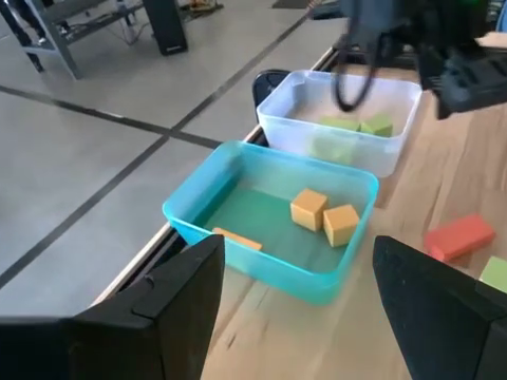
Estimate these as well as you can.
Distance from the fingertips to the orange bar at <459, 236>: 27.6cm.
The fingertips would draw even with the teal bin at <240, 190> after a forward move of 31.3cm.
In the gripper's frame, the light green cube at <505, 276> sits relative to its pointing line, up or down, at 10.3cm down.
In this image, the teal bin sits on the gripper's left.
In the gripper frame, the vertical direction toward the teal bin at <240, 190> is down.
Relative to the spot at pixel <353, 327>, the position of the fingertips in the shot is higher.
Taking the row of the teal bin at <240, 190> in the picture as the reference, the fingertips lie below it.
